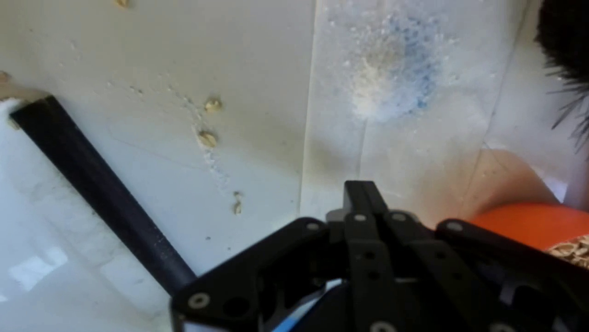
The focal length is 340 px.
### Estimate how far from the lens the point at x=74, y=180 is.
A. 10.6 centimetres B. 16.7 centimetres
B.

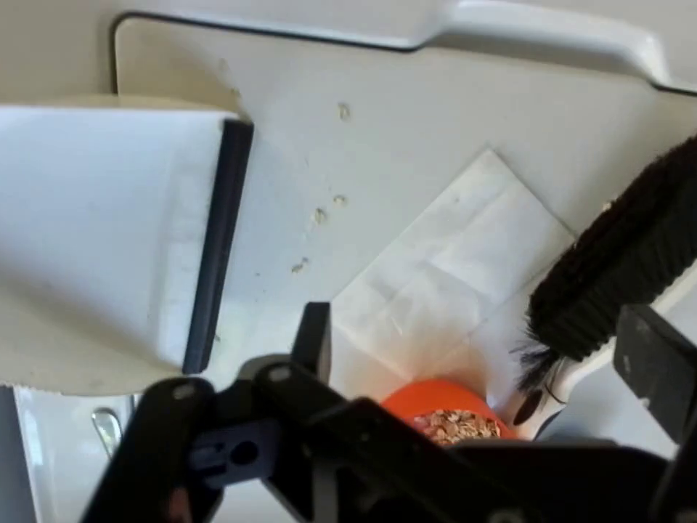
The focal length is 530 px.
### Estimate how far from the lens the black-bristled white brush at x=625, y=253 is.
A. 11.3 centimetres B. 19.3 centimetres C. 55.7 centimetres D. 32.8 centimetres
D.

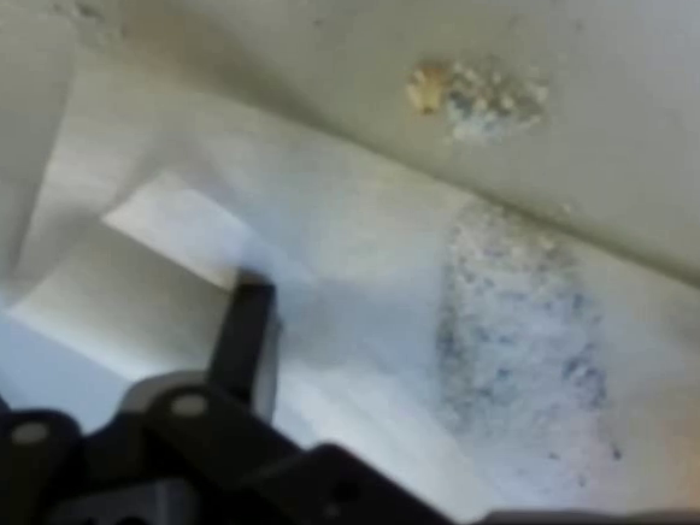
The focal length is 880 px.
### Estimate how far from the lens the pale folded strip at x=375, y=266 is.
A. 32.7 centimetres B. 15.6 centimetres C. 68.6 centimetres D. 143.9 centimetres
B.

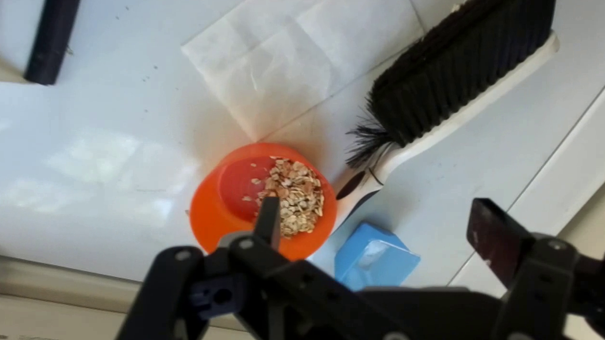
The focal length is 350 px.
### Estimate how far from the lens the blue scoop at x=376, y=256 is.
A. 38.1 centimetres B. 66.2 centimetres
A.

